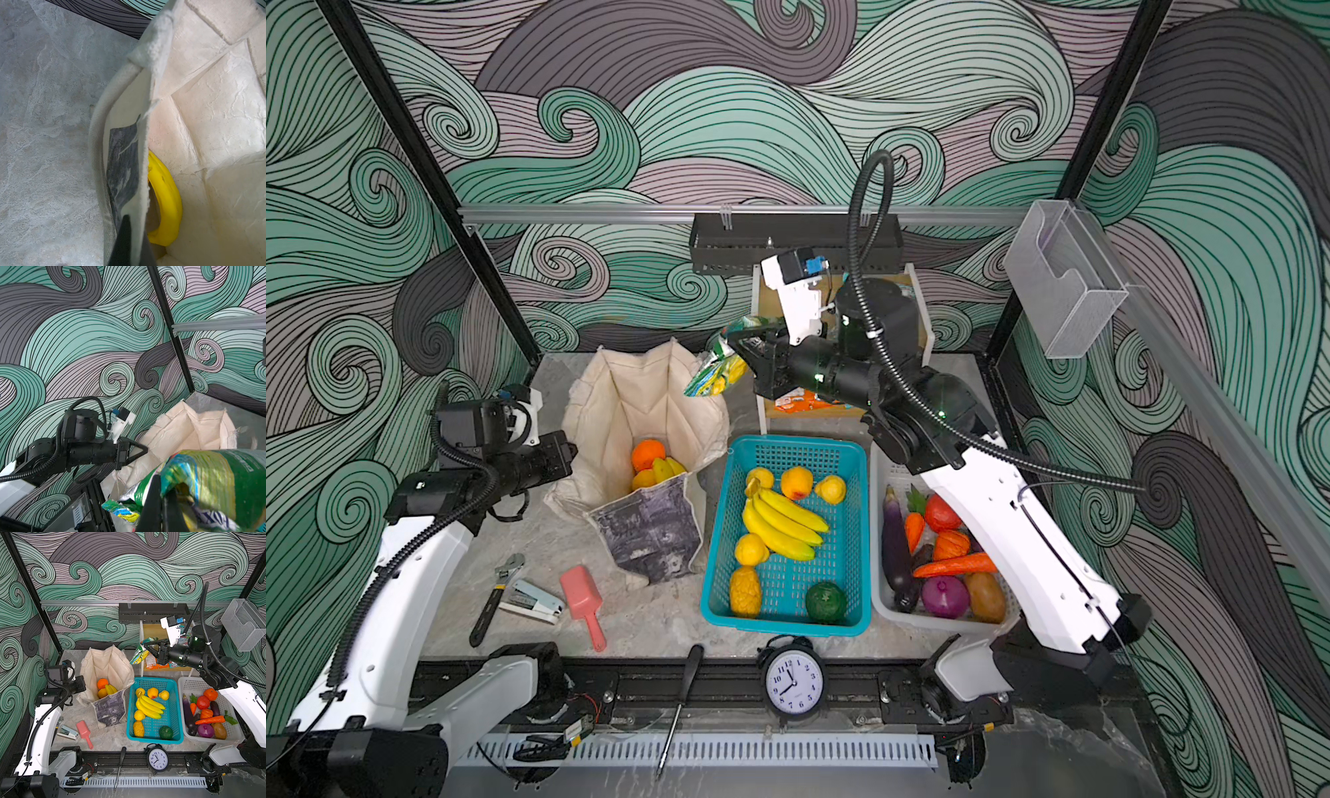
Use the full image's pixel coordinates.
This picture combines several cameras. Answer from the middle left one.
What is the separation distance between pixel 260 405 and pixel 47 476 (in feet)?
2.513

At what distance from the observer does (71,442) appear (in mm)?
377

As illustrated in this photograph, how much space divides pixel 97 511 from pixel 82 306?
29.95 inches

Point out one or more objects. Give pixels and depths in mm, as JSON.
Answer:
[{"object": "green snack packet", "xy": [229, 473], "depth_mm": 79}]

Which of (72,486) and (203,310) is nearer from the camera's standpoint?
(203,310)

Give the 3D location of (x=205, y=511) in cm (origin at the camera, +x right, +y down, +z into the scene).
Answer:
(3.9, 5.6, 7.5)

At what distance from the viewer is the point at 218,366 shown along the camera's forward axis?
64.6 cm

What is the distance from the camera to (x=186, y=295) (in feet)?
1.873

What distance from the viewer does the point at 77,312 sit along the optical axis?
0.584 metres

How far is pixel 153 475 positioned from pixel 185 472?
21 mm

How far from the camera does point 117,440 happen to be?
16.33 inches

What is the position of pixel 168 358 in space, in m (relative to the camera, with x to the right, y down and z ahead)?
(0.201, -0.210, 0.803)

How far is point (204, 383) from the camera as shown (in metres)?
0.803

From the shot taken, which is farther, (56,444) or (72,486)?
(72,486)

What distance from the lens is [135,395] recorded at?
2.587 ft

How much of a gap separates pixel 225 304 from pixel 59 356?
611mm

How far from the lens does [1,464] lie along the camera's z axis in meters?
0.633

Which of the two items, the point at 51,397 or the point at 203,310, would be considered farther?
the point at 51,397
